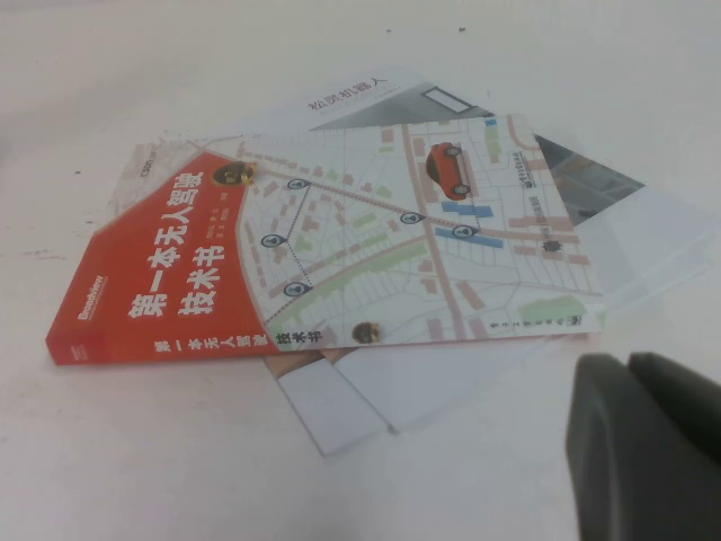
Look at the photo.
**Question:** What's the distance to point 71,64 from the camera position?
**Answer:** That's 582 mm.

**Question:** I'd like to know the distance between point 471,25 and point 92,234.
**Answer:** Around 378 mm, point to point.

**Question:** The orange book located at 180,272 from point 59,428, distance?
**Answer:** It comes to 84 mm.

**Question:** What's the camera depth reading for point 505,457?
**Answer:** That's 255 mm.

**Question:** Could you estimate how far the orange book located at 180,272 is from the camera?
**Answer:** I'd say 318 mm.

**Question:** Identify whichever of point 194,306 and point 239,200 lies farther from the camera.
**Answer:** Point 239,200 is further away.

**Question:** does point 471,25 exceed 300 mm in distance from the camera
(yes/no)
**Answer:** yes

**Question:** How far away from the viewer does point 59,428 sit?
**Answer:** That's 281 mm.

